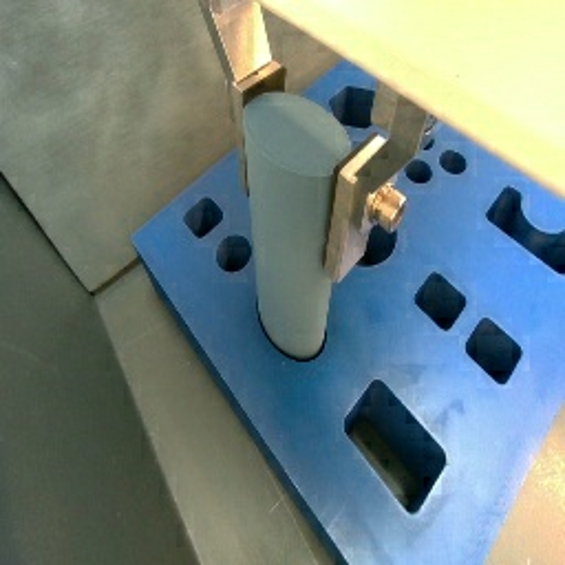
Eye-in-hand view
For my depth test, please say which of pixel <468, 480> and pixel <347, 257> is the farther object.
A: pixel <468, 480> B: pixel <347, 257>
A: pixel <468, 480>
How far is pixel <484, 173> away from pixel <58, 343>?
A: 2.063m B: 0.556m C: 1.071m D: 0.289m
D: 0.289m
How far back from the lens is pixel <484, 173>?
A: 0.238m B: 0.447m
A: 0.238m
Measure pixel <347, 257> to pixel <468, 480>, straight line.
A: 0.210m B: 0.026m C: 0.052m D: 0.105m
D: 0.105m
